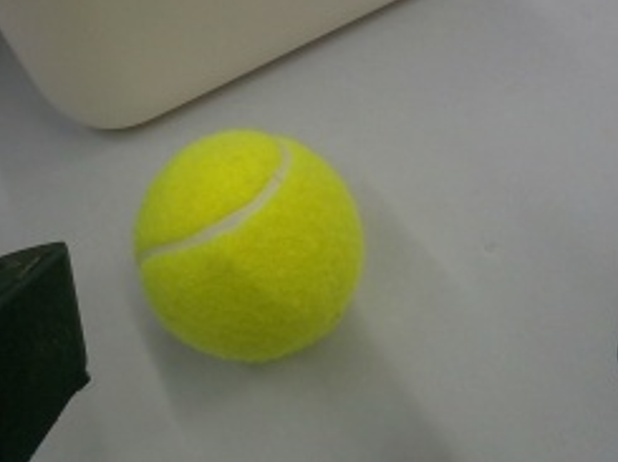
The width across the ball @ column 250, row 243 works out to 0.063 m.
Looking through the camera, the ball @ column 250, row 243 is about 0.133 m away.
